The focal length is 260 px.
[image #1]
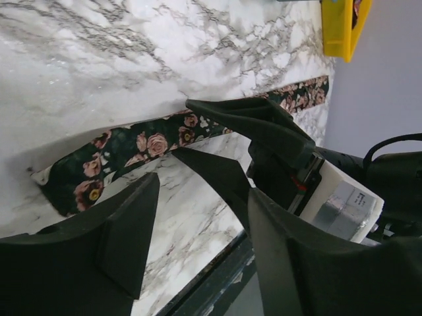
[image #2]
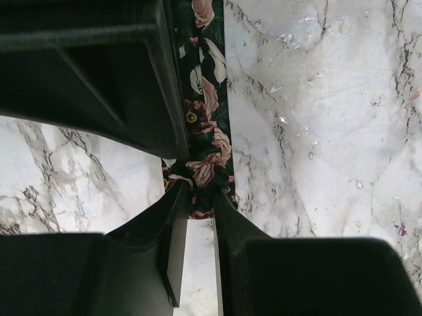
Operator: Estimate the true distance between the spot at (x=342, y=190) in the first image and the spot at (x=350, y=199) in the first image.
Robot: I get 0.008 m.
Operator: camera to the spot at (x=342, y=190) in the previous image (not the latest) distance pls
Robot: Its depth is about 0.159 m.
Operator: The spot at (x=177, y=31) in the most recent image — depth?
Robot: Looks like 0.139 m.
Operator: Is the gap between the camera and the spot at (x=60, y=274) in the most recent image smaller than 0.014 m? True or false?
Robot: false
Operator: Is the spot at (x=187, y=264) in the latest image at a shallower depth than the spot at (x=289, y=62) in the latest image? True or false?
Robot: false
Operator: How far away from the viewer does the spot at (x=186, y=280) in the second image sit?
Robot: That's 0.227 m.
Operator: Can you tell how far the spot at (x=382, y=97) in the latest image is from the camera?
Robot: Roughly 0.154 m from the viewpoint.
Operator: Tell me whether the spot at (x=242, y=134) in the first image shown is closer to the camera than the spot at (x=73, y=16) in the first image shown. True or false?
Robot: false
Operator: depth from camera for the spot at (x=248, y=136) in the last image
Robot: Roughly 0.167 m from the viewpoint.
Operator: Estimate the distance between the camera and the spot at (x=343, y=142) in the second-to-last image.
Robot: 0.857 m, roughly.
